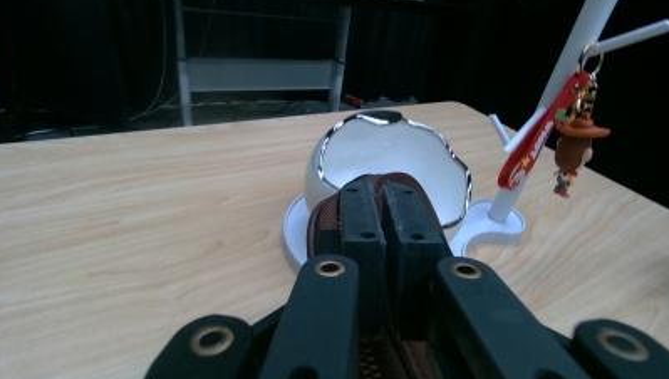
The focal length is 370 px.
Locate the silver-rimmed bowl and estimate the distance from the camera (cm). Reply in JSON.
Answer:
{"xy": [388, 148], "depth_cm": 32.8}

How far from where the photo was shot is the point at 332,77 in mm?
1875

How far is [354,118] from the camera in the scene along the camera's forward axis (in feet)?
0.958

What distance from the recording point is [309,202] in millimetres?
280

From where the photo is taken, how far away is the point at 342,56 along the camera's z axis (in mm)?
1793

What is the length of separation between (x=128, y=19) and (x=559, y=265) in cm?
179.0

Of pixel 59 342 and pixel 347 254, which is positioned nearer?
pixel 347 254

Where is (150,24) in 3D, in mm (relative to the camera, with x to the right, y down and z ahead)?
(-797, -714, 1580)

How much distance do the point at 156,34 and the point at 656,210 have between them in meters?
1.810

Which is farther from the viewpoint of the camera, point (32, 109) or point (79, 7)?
point (32, 109)

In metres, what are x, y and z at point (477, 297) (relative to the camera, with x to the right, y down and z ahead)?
(0.025, 0.019, 0.063)

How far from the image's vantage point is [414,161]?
1.080 feet

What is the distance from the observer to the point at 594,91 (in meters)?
0.292

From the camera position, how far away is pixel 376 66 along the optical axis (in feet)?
7.134

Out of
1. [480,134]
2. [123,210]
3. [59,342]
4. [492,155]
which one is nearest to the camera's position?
[59,342]

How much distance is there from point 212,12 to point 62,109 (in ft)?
2.603

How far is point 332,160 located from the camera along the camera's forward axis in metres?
0.293

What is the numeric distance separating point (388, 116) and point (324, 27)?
1589 mm
